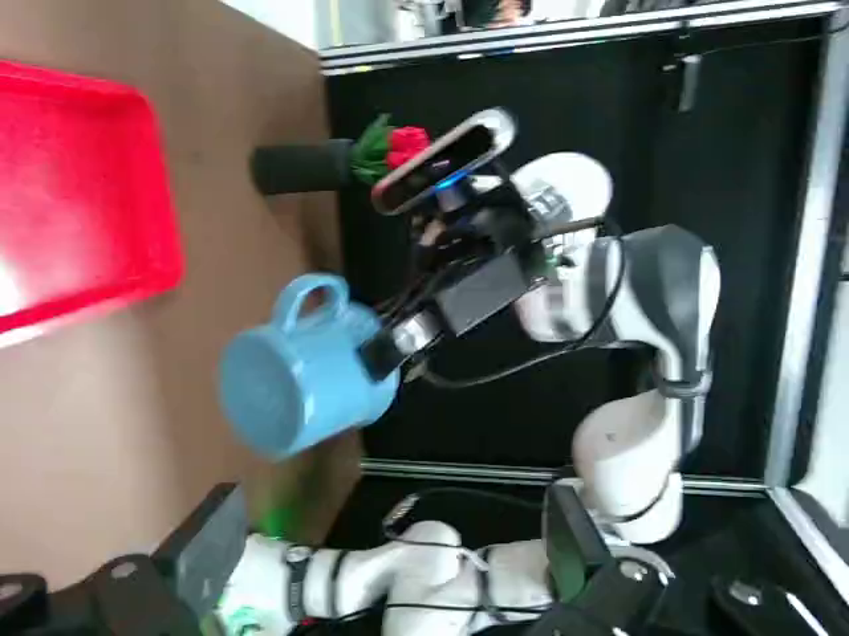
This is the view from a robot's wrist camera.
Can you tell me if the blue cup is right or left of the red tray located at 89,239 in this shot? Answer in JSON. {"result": "right"}
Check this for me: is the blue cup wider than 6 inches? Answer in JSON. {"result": false}
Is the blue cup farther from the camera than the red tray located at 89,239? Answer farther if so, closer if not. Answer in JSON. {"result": "closer"}
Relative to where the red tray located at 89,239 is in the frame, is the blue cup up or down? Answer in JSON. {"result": "down"}
